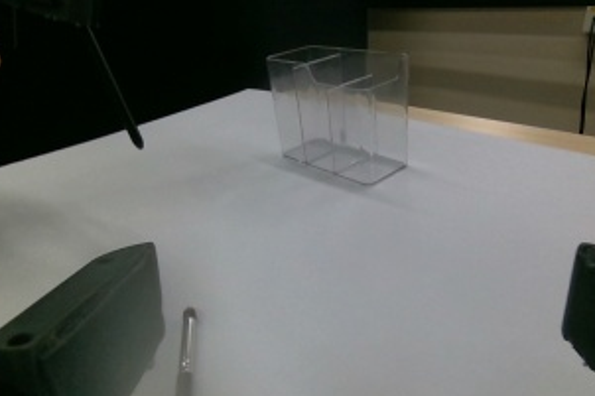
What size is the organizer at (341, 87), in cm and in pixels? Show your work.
True size ≈ 12.3 cm
Edges: (336, 48), (336, 174)
Size in pixels = 174 - 48 = 126 px
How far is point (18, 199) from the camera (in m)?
0.425
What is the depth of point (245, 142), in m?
0.498
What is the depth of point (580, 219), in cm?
30.1
